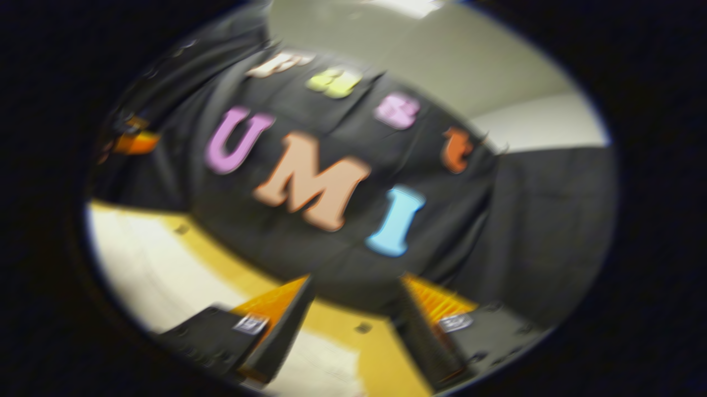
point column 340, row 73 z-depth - 64.4 centimetres
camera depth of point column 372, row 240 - 68.6 centimetres
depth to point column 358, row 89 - 67.6 centimetres
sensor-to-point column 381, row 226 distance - 69.7 centimetres
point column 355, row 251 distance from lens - 67.4 centimetres
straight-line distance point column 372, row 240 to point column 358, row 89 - 78.4 centimetres
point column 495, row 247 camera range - 69.8 centimetres
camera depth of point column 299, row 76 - 59.1 centimetres
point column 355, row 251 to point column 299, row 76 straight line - 92.6 centimetres
